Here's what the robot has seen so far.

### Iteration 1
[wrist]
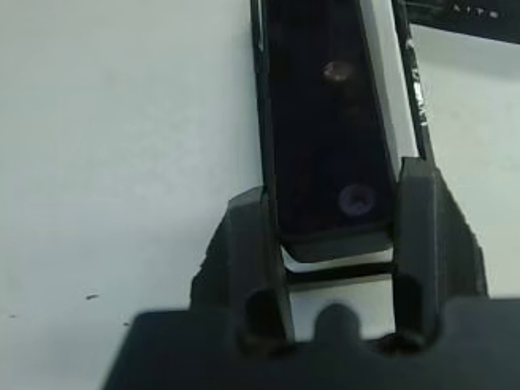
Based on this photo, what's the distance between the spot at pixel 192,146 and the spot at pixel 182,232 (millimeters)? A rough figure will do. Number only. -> 29
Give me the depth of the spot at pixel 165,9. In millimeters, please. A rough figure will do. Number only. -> 184
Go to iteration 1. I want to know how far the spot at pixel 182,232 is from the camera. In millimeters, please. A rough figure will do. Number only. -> 157

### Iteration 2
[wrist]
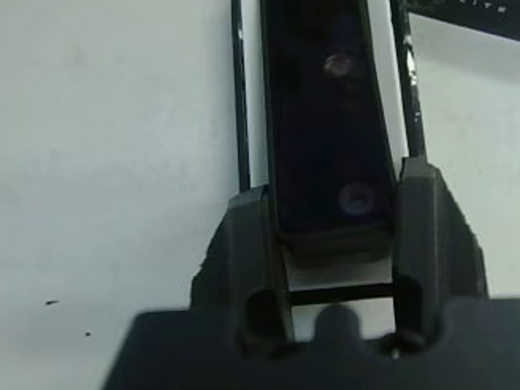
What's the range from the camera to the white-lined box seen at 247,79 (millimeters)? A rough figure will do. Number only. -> 129
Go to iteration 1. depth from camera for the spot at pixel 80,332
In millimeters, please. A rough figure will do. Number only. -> 154
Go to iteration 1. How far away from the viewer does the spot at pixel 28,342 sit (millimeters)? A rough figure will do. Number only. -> 157
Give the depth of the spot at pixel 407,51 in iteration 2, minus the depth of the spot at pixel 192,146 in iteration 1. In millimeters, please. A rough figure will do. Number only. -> -43
